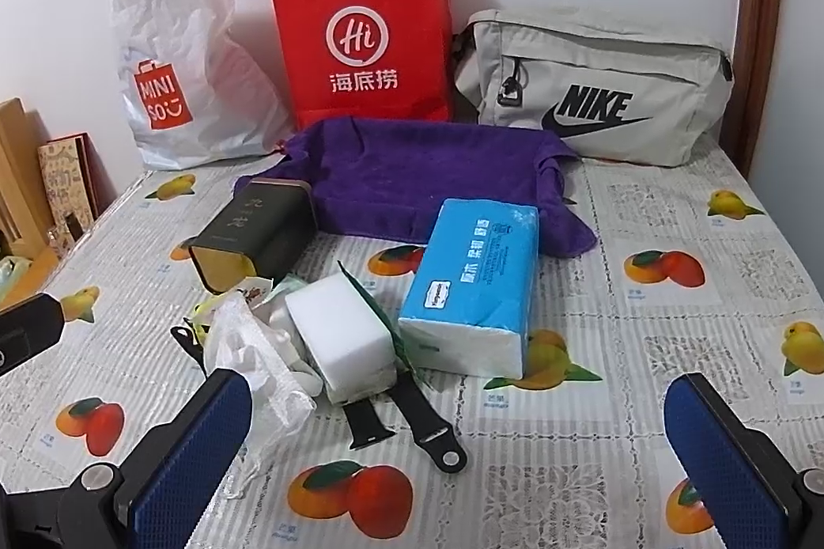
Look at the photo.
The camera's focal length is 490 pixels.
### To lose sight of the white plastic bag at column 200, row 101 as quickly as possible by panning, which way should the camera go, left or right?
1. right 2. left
1

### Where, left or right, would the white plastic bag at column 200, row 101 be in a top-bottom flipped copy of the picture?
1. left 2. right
1

